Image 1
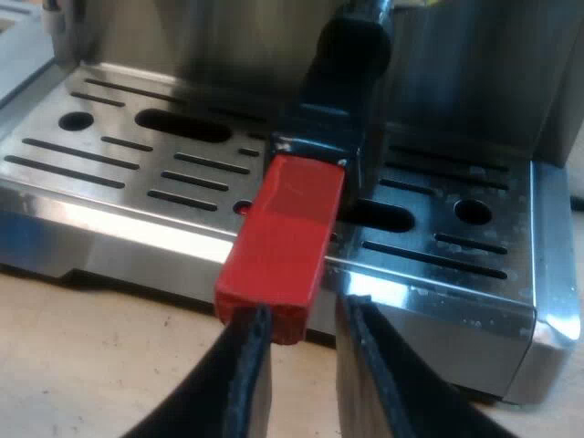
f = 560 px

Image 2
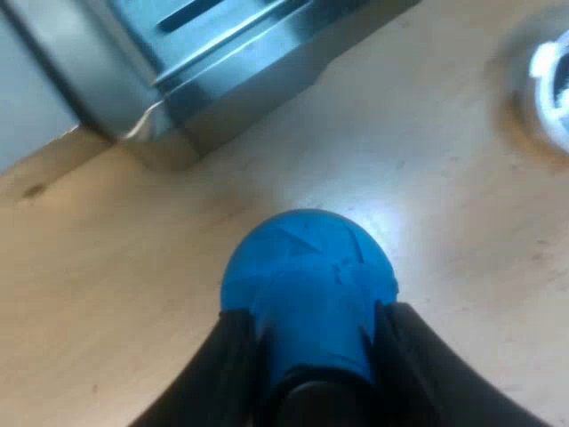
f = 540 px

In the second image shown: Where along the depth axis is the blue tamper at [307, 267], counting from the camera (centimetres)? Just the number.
13.2

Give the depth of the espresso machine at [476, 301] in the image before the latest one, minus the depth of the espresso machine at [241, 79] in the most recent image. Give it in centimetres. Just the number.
5.4

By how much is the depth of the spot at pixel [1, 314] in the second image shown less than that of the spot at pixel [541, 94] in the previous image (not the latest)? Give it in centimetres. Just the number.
6.2

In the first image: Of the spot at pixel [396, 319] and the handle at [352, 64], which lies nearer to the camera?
handle at [352, 64]

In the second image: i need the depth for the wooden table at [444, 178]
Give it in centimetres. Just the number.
25.3

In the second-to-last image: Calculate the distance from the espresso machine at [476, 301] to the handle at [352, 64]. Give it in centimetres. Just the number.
11.8

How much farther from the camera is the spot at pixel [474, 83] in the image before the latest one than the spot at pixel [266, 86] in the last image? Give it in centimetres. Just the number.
9.8

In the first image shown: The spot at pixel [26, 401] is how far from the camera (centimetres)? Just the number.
25.8

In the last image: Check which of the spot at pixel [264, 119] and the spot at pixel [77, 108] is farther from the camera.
spot at pixel [264, 119]

